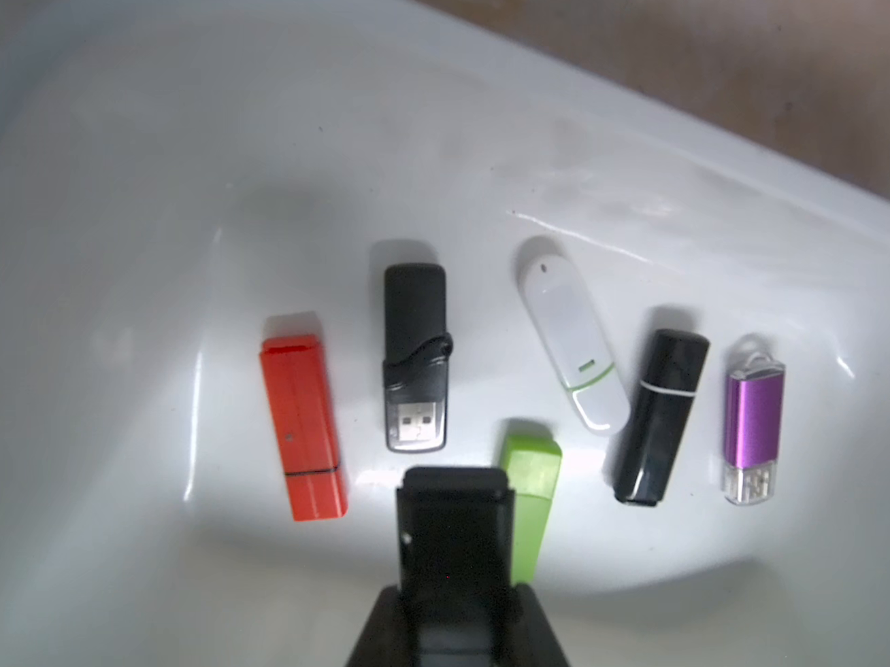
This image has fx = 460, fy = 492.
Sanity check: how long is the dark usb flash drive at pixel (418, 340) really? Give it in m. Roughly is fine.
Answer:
0.06 metres
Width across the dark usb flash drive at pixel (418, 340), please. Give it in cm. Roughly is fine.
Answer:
2 centimetres
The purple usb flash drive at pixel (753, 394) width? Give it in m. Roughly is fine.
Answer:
0.02 metres
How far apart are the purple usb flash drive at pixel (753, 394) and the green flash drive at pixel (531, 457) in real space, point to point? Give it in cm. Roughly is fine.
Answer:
7 centimetres
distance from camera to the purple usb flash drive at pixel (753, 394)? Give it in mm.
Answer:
148 millimetres
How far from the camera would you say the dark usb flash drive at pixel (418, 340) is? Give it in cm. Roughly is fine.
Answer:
13 centimetres
